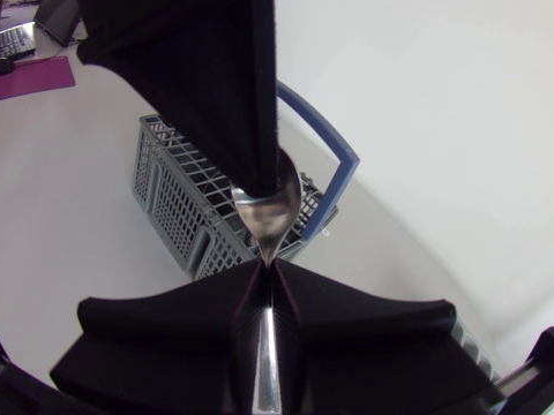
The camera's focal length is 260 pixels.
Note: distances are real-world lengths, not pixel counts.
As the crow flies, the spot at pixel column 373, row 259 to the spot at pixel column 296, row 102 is 37.0 centimeters.
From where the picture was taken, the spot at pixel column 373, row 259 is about 47.8 centimeters away.
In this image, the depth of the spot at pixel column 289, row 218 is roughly 10.3 centimeters.
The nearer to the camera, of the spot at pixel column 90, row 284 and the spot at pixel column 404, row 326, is the spot at pixel column 404, row 326.
